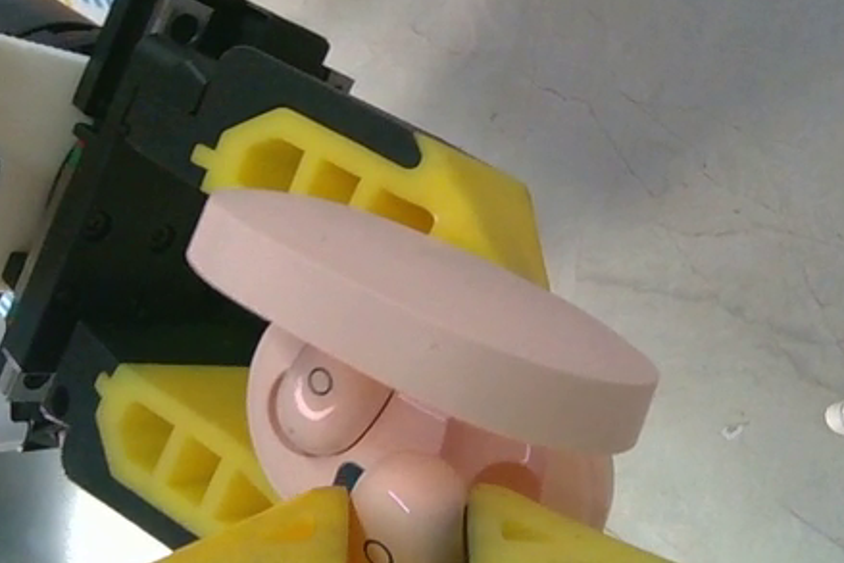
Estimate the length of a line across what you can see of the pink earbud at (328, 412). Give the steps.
True span ≈ 1.6 cm
Edges: (277, 384), (365, 432)
Apparent span = sqrt((365 - 277)^2 + (432 - 384)^2) = 100 px
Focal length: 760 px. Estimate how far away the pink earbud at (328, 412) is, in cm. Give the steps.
Depth = focal length * true span / apparent span = 760 * 1.6 / 100 = 12.2 cm
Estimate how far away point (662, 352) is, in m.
0.324
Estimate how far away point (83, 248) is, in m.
0.145
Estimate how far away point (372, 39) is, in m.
0.479
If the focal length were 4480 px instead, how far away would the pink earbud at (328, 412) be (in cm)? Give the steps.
Depth = focal length * true span / apparent span = 4480 * 1.6 / 100 = 71.7 cm
